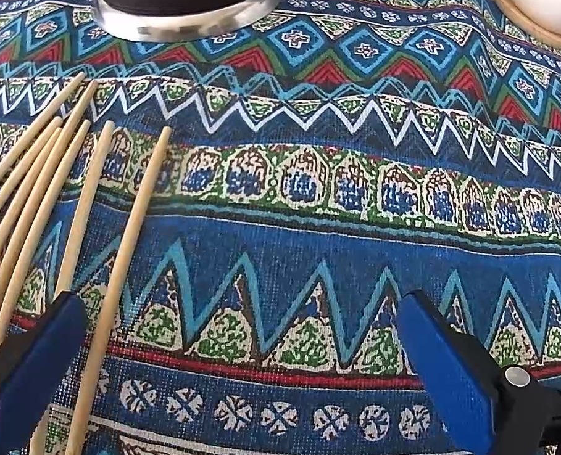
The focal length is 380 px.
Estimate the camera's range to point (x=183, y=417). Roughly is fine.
Somewhere near 10 centimeters.
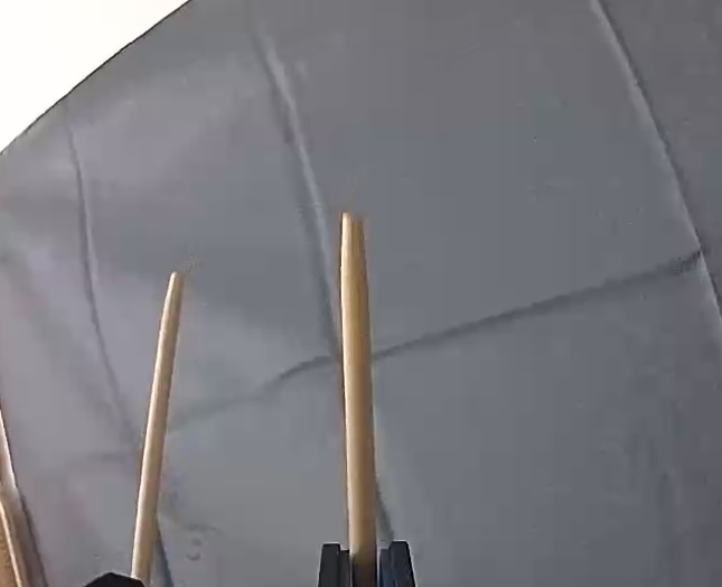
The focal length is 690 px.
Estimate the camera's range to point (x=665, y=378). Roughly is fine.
Somewhere near 31 centimeters.
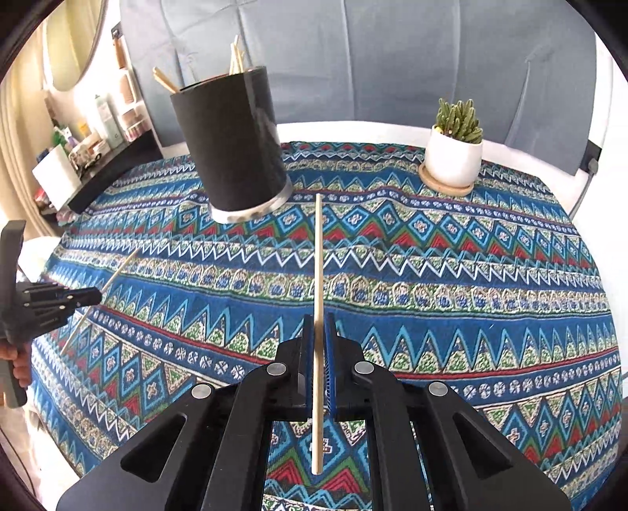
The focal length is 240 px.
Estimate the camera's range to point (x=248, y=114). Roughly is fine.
Somewhere near 19 centimeters.
